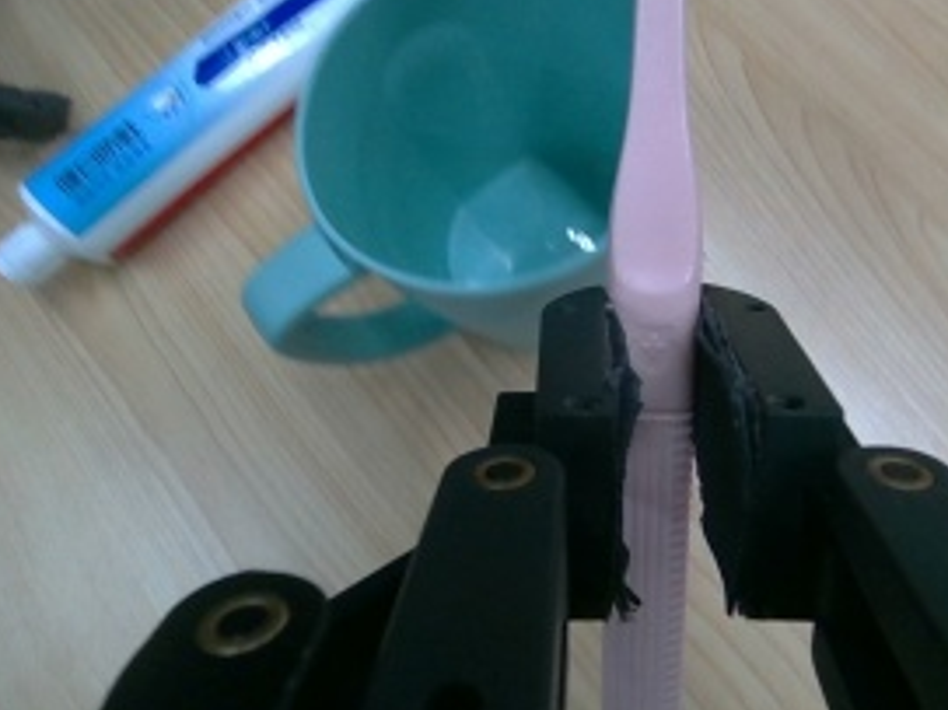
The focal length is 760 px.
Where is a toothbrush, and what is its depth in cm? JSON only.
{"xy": [655, 208], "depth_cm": 9.7}
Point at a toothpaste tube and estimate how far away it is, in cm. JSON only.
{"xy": [117, 183], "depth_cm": 25.2}
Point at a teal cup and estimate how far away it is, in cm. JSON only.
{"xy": [467, 89], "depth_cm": 21.9}
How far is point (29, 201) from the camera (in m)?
0.247
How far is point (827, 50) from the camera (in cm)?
27.1
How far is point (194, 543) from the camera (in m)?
0.250
